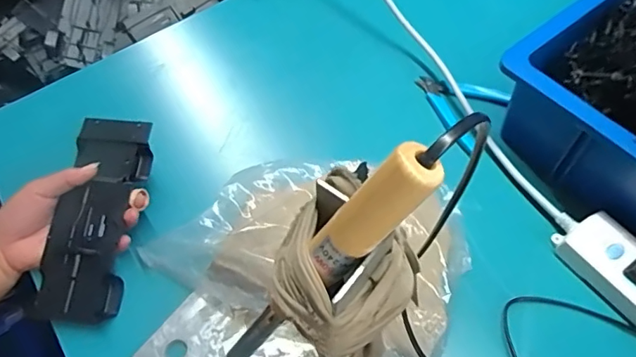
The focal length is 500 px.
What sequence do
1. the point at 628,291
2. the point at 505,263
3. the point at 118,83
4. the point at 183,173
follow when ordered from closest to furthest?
1. the point at 628,291
2. the point at 505,263
3. the point at 183,173
4. the point at 118,83

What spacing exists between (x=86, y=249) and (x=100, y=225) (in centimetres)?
2.5

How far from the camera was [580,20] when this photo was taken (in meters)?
0.469

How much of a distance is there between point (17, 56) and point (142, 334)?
48.0cm

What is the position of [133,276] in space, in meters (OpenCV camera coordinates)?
(-0.172, 0.092, 0.462)

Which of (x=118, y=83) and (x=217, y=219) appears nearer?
(x=217, y=219)

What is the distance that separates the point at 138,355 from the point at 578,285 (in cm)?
39.1

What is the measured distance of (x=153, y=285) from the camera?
1.528 feet

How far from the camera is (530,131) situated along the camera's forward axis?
51.5 cm

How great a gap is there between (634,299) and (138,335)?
1.400ft

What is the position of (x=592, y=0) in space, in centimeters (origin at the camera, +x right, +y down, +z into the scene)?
(26.4, -17.1, 47.6)

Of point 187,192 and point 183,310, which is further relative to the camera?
point 187,192

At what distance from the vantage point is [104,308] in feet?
1.465

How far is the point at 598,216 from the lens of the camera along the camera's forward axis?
45.0 cm

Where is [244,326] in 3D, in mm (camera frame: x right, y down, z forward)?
(-64, 130, 434)

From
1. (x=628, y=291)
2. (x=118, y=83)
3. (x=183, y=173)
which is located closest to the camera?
(x=628, y=291)

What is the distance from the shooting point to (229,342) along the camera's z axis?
16.82 inches

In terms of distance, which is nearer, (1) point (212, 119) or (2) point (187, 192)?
(2) point (187, 192)

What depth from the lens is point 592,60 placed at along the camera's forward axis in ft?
1.489

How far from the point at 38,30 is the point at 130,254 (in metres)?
0.420

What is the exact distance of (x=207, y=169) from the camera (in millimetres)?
525

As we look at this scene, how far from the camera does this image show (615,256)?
43.3 centimetres

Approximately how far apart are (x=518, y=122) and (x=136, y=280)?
0.412m
